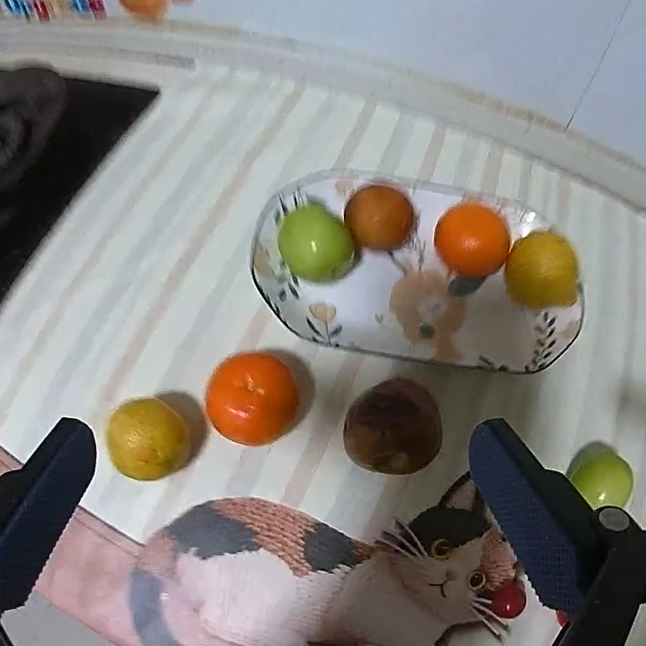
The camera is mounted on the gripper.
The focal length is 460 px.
Which way, left or right, is the correct direction to pan the camera to centre the yellow fruit at (146, 432)?
left
After a quarter turn clockwise, is the yellow fruit at (146, 432) below or above the green round fruit at (315, 247)?
above
